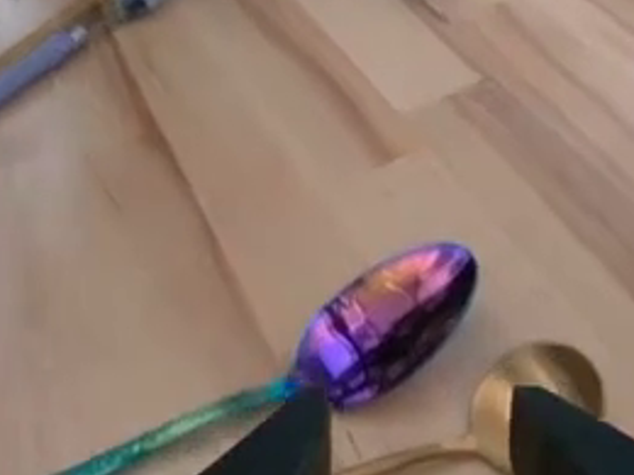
The spot at (291, 425) closer than 3.6 cm to the lens? Reply YES or NO. -> NO.
Of the spot at (462, 32) and the spot at (601, 288), which has the smaller depth? -> The spot at (601, 288).
Find the depth of the spot at (18, 6). -> 46.8 cm.
